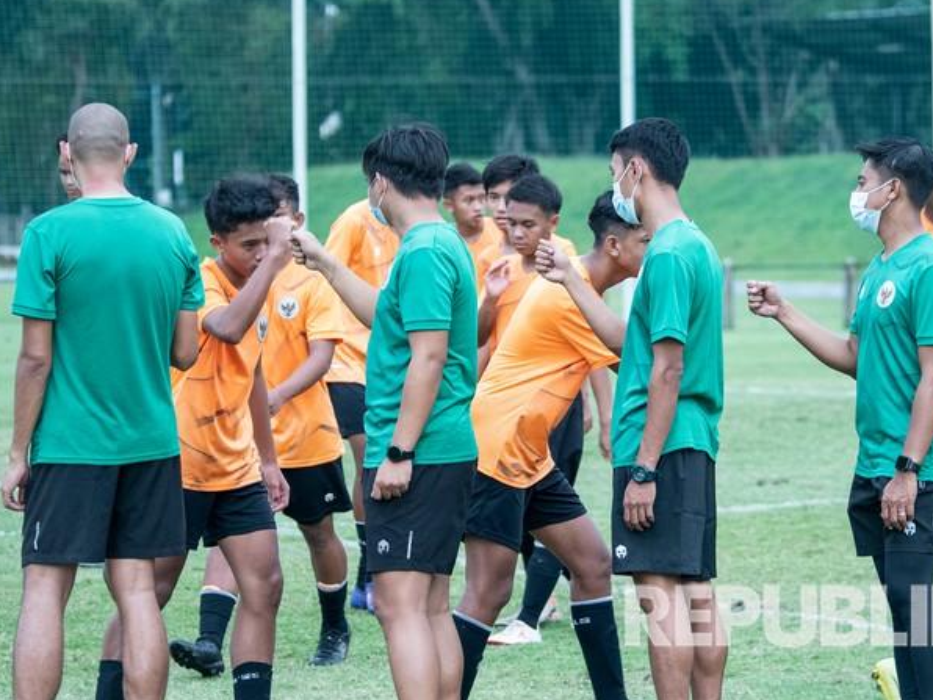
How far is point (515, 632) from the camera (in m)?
16.83
